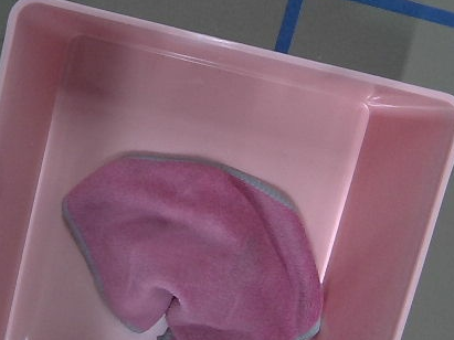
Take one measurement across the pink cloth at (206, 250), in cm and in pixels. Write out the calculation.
Actual size ~ 14.6 cm
Endpoints: (120, 320), (280, 192)
Size in the image = sqrt((280 - 120)**2 + (320 - 192)**2) = 205 px
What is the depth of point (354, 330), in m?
0.325
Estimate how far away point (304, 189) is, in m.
0.374
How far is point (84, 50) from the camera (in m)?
0.362
